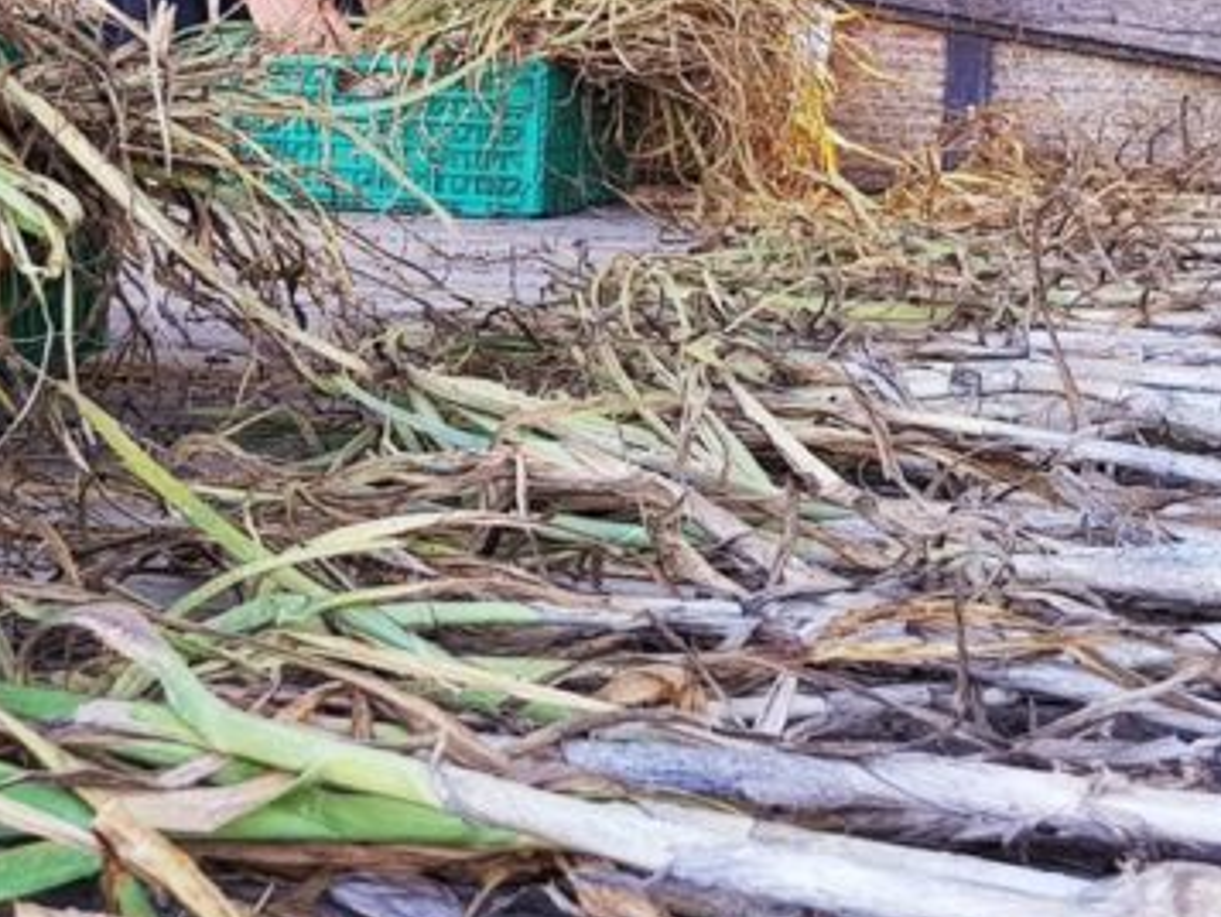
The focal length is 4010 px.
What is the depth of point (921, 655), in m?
2.806
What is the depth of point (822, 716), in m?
2.775
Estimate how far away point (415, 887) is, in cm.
267.6
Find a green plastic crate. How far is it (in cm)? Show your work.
Pixel: (439, 138)
Edges: (251, 124), (617, 152)
Span in pixels = √((617 - 251)² + (152 - 124)²) = 367 px
Real span ≈ 41.7 cm
Distance = focal length × real span / span in pixels = 4010 × 41.7 / 367 = 455.6 cm
